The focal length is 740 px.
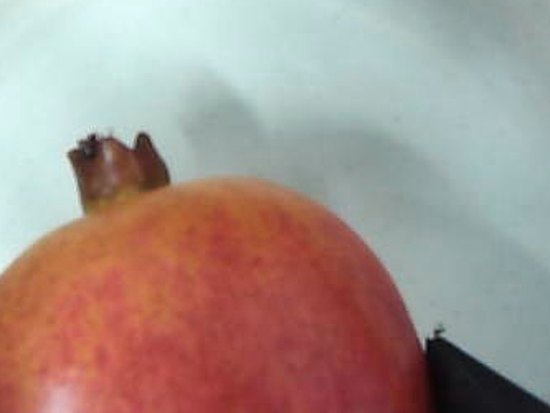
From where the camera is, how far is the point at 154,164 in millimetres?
124

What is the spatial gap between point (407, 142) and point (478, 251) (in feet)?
0.09

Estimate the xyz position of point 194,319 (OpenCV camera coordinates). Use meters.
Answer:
(-0.010, 0.015, 0.097)

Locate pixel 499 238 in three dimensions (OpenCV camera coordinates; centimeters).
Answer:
(4.7, 0.7, 16.6)

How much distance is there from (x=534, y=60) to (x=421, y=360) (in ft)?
0.26

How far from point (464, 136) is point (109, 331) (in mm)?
99

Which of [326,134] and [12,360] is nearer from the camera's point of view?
[12,360]

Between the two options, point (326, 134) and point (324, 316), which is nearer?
point (324, 316)

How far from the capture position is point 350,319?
104mm

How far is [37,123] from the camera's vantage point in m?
0.17

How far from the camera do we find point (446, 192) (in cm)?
16.7

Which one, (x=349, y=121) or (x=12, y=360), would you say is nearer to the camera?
(x=12, y=360)

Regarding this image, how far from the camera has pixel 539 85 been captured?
0.541 feet

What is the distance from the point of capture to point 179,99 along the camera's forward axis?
17.2 cm

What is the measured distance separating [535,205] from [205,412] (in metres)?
0.10

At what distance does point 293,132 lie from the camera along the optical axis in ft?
0.56

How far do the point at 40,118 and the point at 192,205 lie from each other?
8.0 cm

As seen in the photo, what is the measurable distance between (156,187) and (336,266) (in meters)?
0.03

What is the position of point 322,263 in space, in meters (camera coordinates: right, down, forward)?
(0.007, 0.008, 0.107)

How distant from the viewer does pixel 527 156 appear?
0.543 ft

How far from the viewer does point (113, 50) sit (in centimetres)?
17.1
